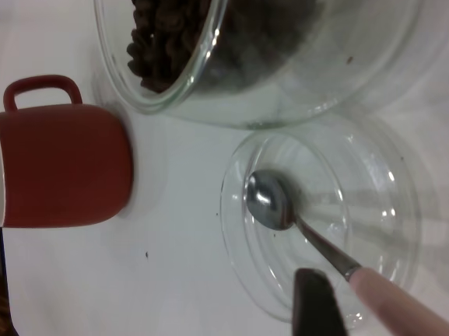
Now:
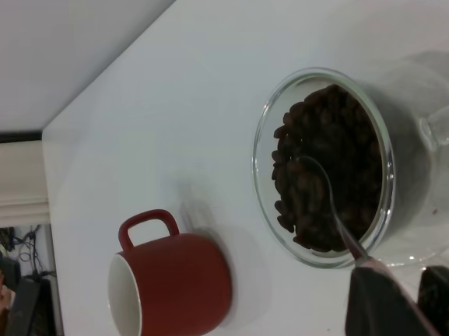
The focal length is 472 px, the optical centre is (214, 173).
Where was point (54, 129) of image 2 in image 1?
out of view
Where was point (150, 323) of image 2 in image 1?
[16, 196]
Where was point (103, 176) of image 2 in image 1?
[30, 52]
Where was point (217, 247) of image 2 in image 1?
[123, 124]
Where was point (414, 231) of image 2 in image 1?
[320, 73]
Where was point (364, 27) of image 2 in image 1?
out of view
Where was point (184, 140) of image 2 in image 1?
out of view
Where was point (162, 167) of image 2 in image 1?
[78, 32]
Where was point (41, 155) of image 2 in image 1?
out of view
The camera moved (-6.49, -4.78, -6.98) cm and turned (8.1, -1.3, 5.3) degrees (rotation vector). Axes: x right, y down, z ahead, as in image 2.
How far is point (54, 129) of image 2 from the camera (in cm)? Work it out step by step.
Match in image 1: out of view, so can't triangulate
Depth by eye ≈ 91.0 cm
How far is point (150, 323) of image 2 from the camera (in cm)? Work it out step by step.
Match in image 1: (16, 196)
Lens distortion: small
With the camera's turn undone = (16, 196) rotated by (-8.1, 1.3, -5.3) degrees = (31, 281)
Parallax in x = 31 − 150 = -119 px
Pixels from centre = 31 − 214 = -183 px
Depth = (focal length × move right − pixels from centre × move ahead) / parallax = (472 × (-6.49) − (-183) × (-6.98)) / (-119) = (-3063.28 − 1277.34) / (-119) = -4340.62 / (-119) = 36.5 cm
